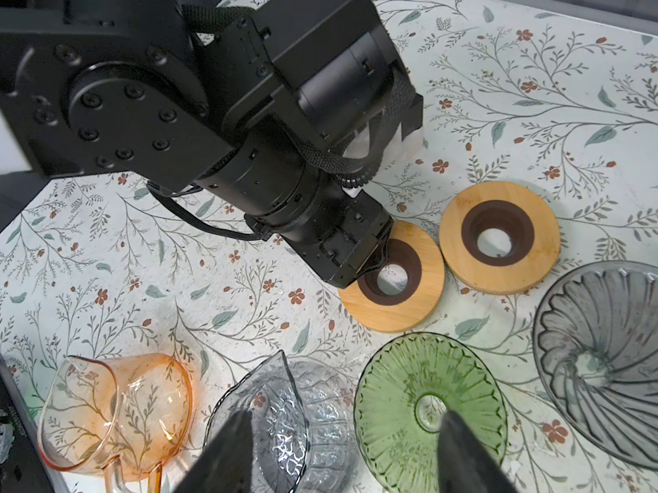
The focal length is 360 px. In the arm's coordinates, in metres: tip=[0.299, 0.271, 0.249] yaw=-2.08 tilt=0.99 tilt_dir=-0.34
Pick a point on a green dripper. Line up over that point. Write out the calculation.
Green dripper: at (401, 373)
Spot straight below the gripper: (412, 434)
Error right in the picture ≈ -0.003 m
Error up in the picture ≈ 0.037 m
Picture right, in the arm's axes = (cos(yaw), sin(yaw)) = (cos(-2.08), sin(-2.08)) = (-0.487, -0.873)
Picture up, in the arm's axes = (-sin(yaw), cos(yaw)) = (0.873, -0.487)
Move = error right × picture right + error up × picture up = -0.003 × (-0.487, -0.873) + 0.037 × (0.873, -0.487) = (0.034, -0.015) m
Goal = tip + move = (0.299, 0.271) + (0.034, -0.015) = (0.333, 0.256) m
Length of the move = √(0.034² + (-0.015)²) = 0.037 m
Already lined up (within 0.02 m)? 0.037 ≥ 0.02, so no
